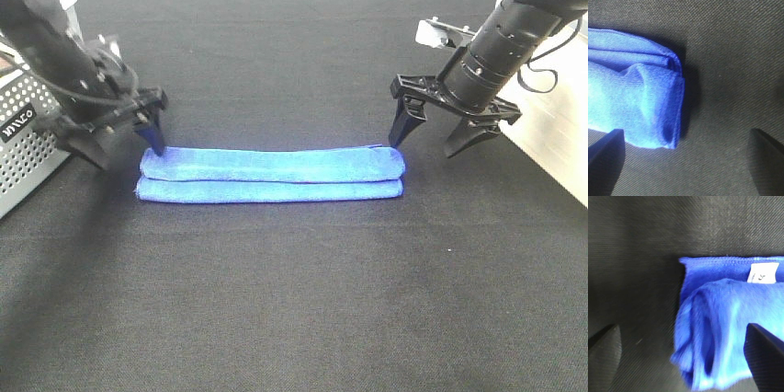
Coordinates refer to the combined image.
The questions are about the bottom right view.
Measured from the fingertips, the towel at pixel (736, 314) is 4.2 cm away.
